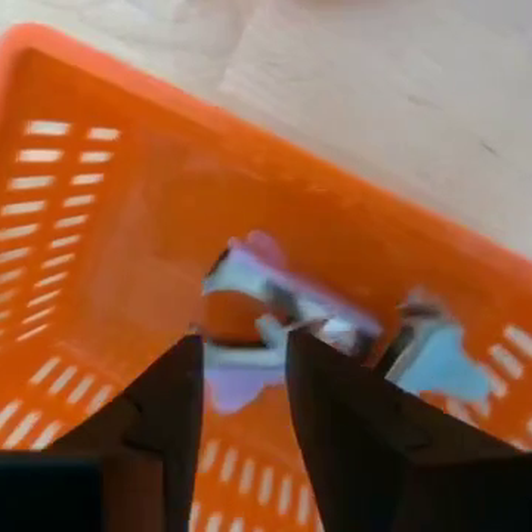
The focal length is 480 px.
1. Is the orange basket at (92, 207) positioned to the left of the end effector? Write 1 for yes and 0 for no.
1
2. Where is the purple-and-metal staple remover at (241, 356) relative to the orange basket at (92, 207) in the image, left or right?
right
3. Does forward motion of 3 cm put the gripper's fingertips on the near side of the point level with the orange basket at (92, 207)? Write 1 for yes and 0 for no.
1
